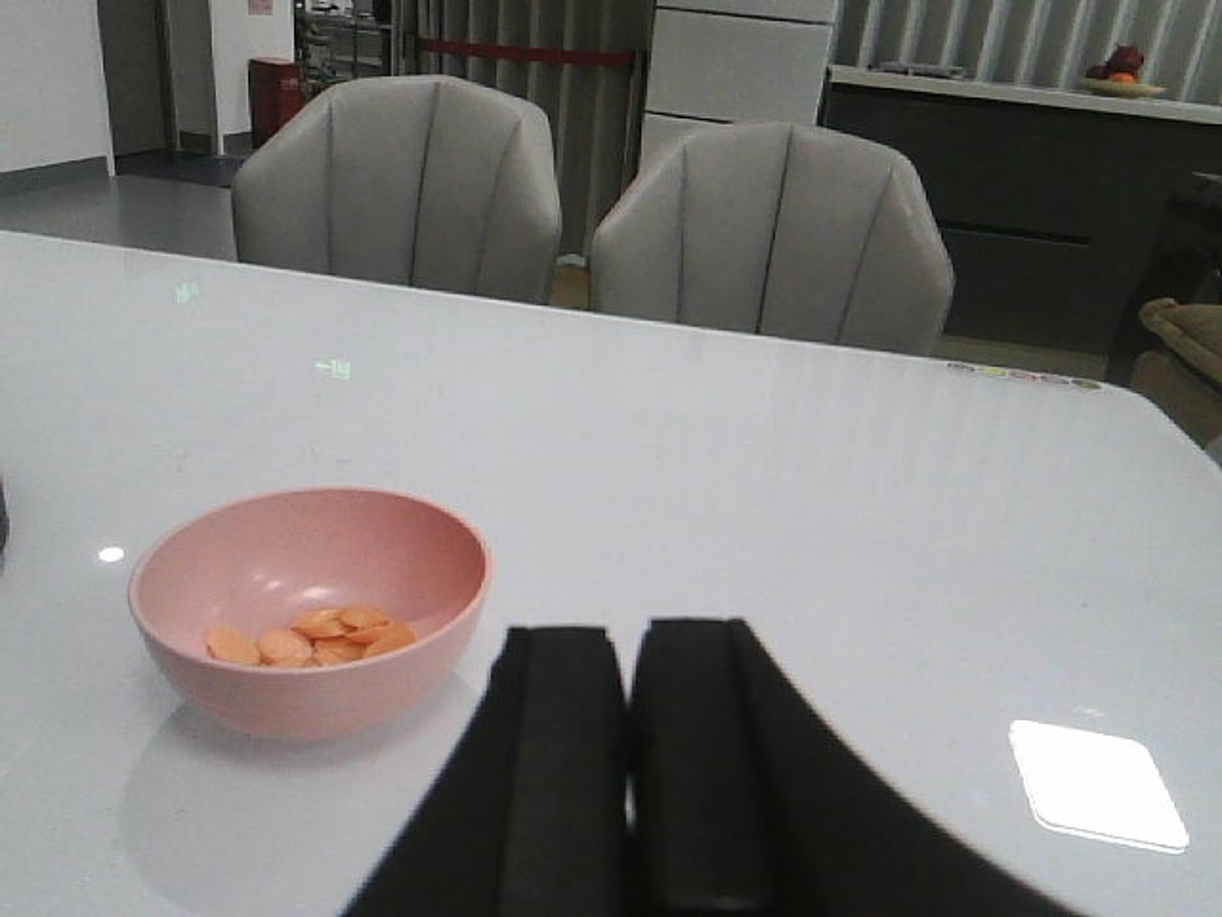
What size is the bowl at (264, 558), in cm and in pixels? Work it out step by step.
Actual size ≈ 12.0 cm
Edge pixels: (132, 613), (478, 613)
Apparent size = 478 - 132 = 346 px
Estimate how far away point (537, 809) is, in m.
0.084
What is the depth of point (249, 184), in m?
1.322
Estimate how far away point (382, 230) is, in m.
1.417
